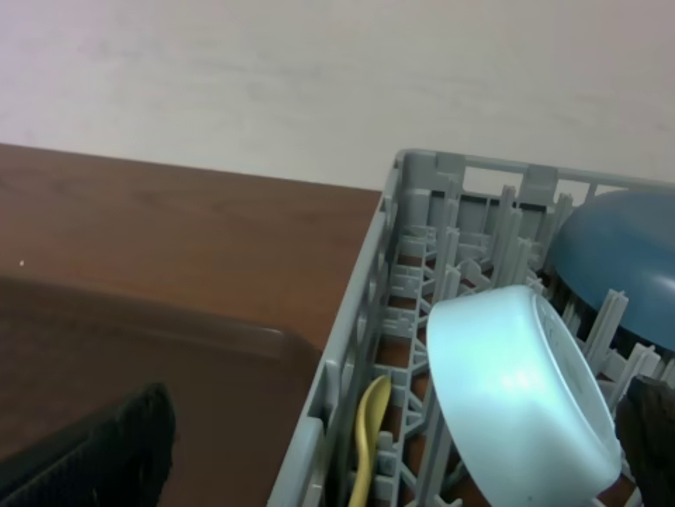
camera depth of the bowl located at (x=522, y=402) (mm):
181
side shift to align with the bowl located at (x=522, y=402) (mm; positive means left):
-53
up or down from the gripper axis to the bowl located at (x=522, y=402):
down
